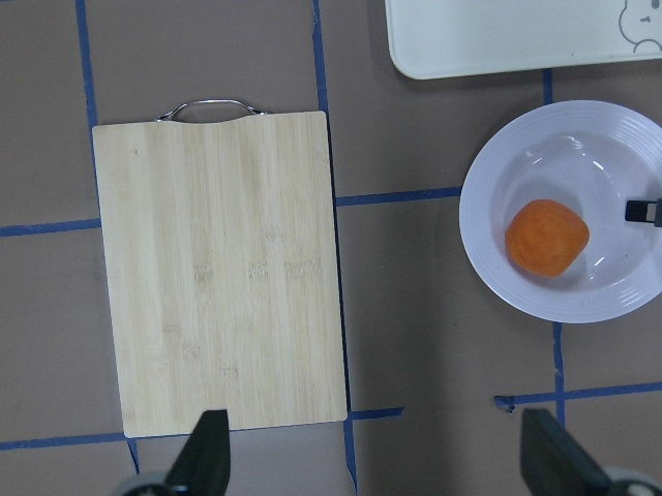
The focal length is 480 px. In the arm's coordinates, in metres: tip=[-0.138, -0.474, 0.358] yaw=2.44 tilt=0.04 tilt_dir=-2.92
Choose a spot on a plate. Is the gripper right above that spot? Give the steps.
Plate: pixel (482, 242)
Where the gripper would land: (338, 278)
Offset right in the image ~ 0.151 m
Offset up in the image ~ 0.038 m
Image right, in the arm's axes = (cos(yaw), sin(yaw)) = (cos(2.44), sin(2.44)) = (-0.764, 0.645)
Image up, in the arm's axes = (-sin(yaw), cos(yaw)) = (-0.645, -0.764)
Move = offset right * image right + offset up * image up = 0.151 * (-0.764, 0.645) + 0.038 * (-0.645, -0.764) = (-0.140, 0.068) m
Goal = tip + move = (-0.138, -0.474) + (-0.140, 0.068) = (-0.278, -0.406) m
Length of the move = sqrt((-0.140)**2 + 0.068**2) = 0.156 m
Lined up (within 0.02 m)? 0.156 >= 0.02, so no
